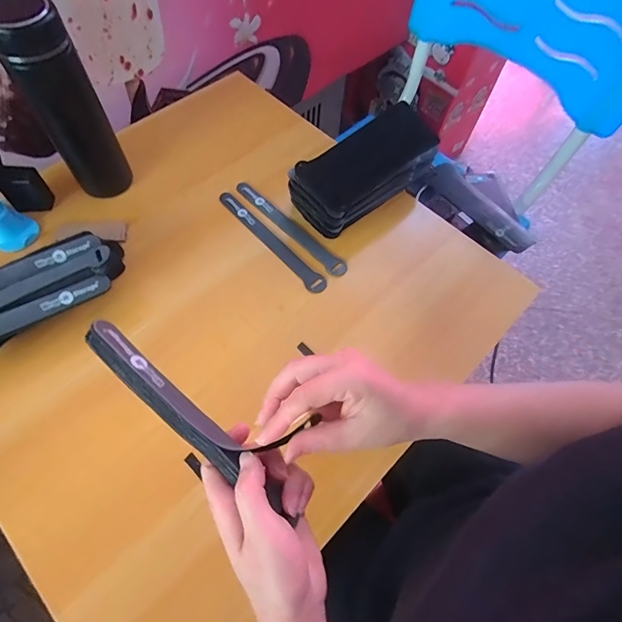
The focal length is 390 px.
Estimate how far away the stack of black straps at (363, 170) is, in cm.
49.8
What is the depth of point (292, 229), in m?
0.517
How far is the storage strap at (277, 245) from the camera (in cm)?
49.6
